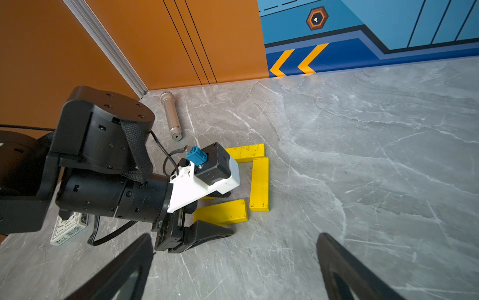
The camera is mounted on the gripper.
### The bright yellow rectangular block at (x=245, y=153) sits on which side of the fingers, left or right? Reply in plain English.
To center on the bright yellow rectangular block at (x=245, y=153), the arm must translate right.

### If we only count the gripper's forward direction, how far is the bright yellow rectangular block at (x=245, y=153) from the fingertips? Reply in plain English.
The along-axis distance from the fingertips to the bright yellow rectangular block at (x=245, y=153) works out to 0.231 m.

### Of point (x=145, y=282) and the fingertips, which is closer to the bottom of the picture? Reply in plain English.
Point (x=145, y=282) is nearer the bottom of the picture than the fingertips.

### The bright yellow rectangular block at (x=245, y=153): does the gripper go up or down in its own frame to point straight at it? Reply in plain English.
In the gripper's frame, pointing straight at the bright yellow rectangular block at (x=245, y=153) requires the gripper to move down.

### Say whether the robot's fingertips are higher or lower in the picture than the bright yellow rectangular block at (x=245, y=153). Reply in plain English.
The robot's fingertips are lower in the picture.

